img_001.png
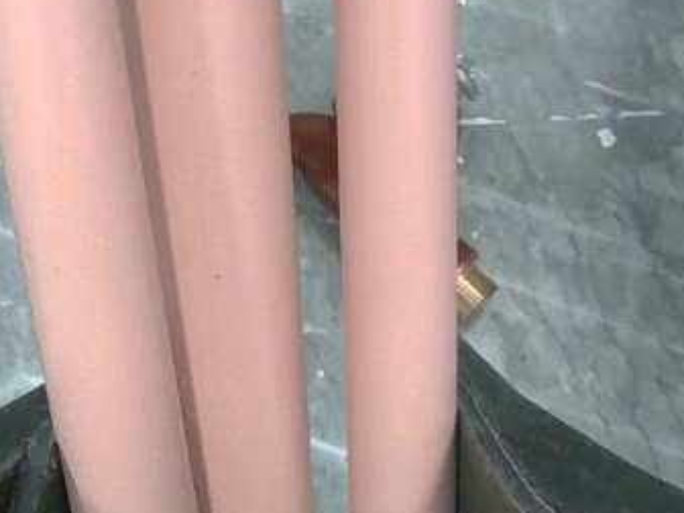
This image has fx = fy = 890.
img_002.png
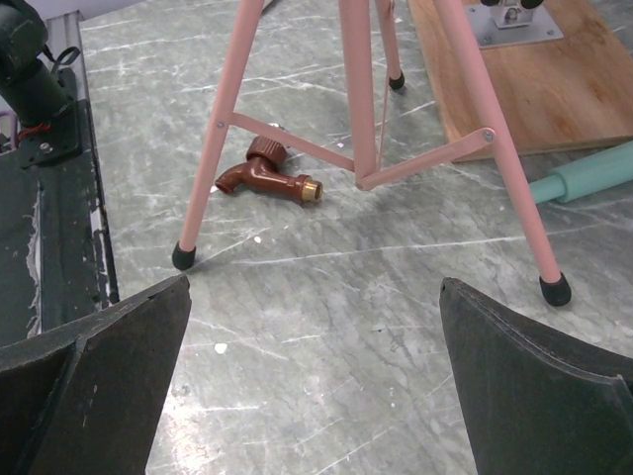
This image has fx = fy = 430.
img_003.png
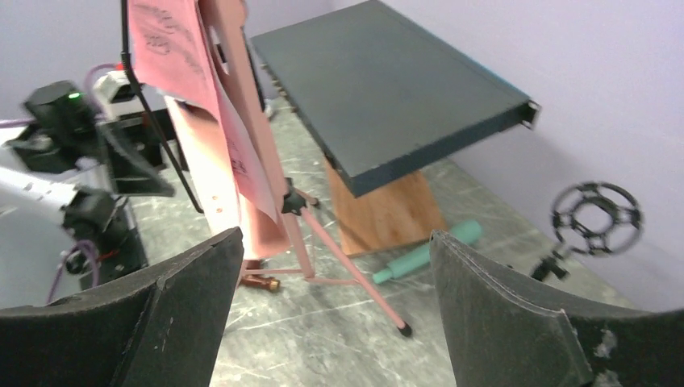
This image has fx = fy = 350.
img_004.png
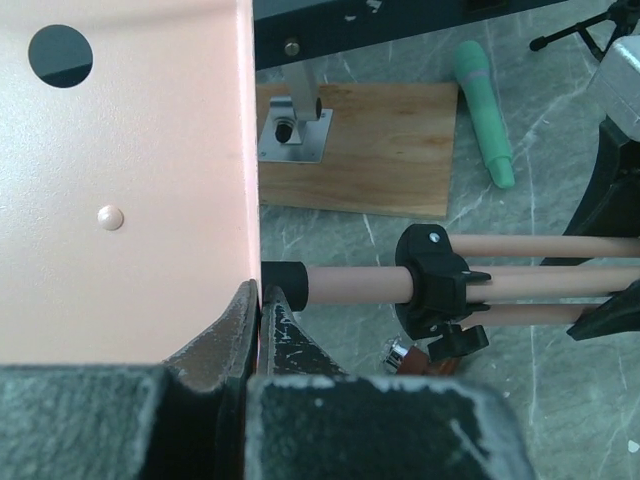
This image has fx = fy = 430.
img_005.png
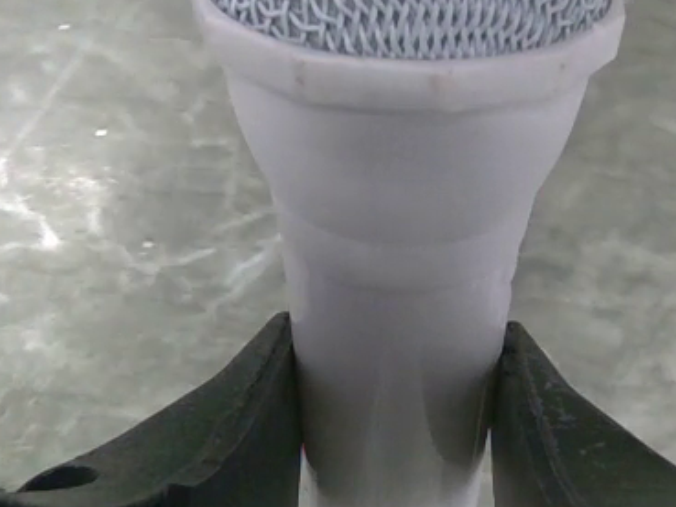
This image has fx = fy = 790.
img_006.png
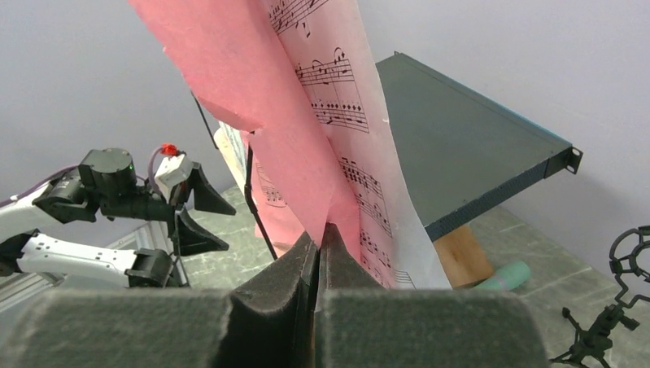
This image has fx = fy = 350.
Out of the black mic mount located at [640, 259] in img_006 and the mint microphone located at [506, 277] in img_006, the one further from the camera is the mint microphone.
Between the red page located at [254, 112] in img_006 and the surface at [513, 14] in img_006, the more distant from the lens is the surface at [513, 14] in img_006.
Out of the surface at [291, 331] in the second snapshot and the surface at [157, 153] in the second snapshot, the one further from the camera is the surface at [157, 153] in the second snapshot.
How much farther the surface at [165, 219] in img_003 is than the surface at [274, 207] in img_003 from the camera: 24.6 inches.
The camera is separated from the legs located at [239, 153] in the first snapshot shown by 3.7 inches.
